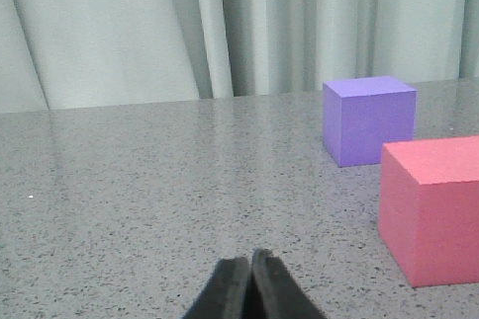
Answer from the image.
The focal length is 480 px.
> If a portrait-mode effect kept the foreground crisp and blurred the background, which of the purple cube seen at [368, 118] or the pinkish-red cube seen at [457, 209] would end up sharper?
the pinkish-red cube
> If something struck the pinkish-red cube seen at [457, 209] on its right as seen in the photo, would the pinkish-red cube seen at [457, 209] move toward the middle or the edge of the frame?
the middle
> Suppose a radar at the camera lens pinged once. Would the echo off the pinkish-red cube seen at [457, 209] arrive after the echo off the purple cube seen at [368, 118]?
no
